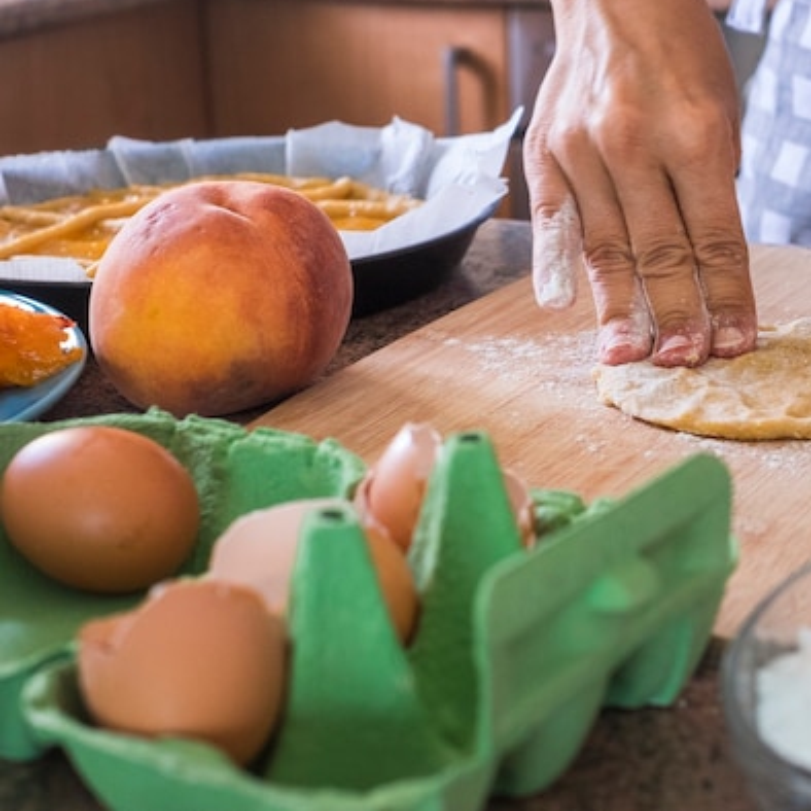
Input: I want to know how far the rolled-out dough is from the camera. Measure in centimetres. Tell me briefly.
Output: Close to 72.5 centimetres.
Input: I want to know how far pixel [194, 348] is from the camera. Measure in centimetres. Tell me briefly.
Output: Close to 68.4 centimetres.
Input: I want to know how far pixel [379, 678] is from the camera. Measure in centimetres. Tell me briefly.
Output: Close to 48.4 centimetres.
Input: I want to know how far the brown egg seen at [188, 667] is from the camera. Measure in centimetres. Tell me briefly.
Output: Close to 47.6 centimetres.
Input: I want to know how far pixel [52, 344] is from the camera. Measure in centimetres. Tell me briefly.
Output: Close to 67.8 centimetres.
Input: I want to know how far the peach is from the camera. Measure in centimetres. Tell me briefly.
Output: Close to 68.2 centimetres.
